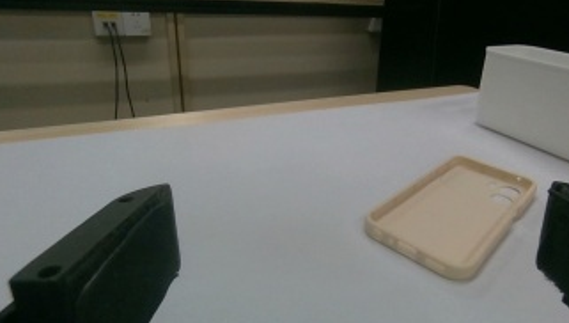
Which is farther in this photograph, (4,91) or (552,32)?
(4,91)

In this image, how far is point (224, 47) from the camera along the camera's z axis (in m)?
1.540

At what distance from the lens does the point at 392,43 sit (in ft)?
4.735

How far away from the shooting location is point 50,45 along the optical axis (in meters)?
1.266

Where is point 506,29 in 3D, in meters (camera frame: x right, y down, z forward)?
(0.722, -0.431, 1.201)

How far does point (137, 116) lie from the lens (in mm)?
1485

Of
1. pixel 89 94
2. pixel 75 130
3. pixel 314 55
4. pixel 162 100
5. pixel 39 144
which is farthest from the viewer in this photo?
pixel 314 55

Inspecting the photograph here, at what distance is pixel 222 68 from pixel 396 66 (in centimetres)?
68.7

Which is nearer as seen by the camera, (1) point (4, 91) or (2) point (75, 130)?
(2) point (75, 130)

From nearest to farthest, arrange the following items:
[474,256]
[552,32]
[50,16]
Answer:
[474,256] → [552,32] → [50,16]

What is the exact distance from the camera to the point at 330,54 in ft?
5.858

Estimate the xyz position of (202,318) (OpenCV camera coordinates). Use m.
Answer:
(-0.042, 0.081, 0.200)

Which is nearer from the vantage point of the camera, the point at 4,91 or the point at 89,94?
the point at 4,91

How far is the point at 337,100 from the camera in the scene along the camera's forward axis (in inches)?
23.71

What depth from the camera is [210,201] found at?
0.976 ft

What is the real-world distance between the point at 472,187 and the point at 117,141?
332 mm

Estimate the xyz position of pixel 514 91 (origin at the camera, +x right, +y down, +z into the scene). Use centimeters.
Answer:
(26.3, -8.0, 41.8)

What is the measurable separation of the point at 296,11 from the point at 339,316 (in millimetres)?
1171

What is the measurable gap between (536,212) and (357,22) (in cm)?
164.2

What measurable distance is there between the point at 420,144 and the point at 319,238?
0.696ft

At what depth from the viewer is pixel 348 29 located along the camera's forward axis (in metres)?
1.777

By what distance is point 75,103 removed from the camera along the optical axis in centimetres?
136.5

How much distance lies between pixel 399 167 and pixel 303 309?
0.200 metres
